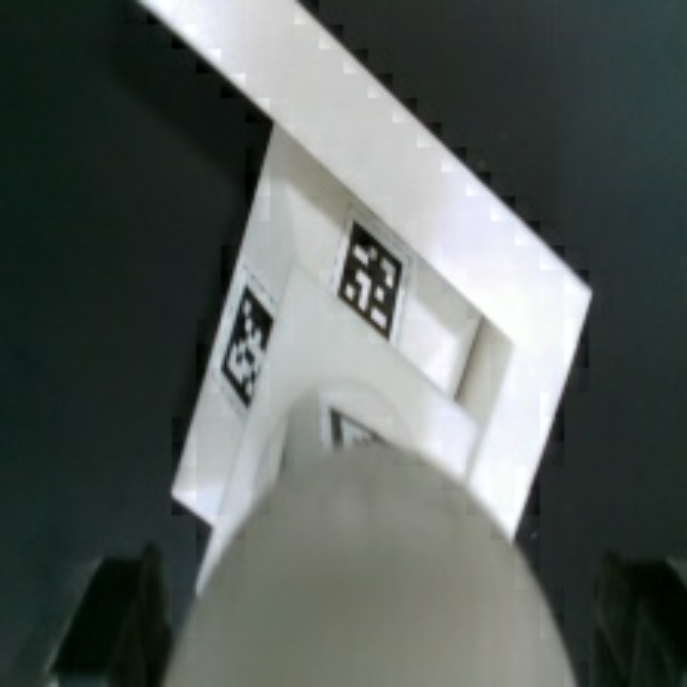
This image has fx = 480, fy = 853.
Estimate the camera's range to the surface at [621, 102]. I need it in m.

0.19 m

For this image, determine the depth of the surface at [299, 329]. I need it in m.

0.12 m

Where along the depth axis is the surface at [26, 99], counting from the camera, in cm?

17 cm

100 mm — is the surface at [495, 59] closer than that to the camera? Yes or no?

No

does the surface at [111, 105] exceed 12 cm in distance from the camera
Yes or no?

Yes

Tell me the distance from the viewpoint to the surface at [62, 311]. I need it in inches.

7 in

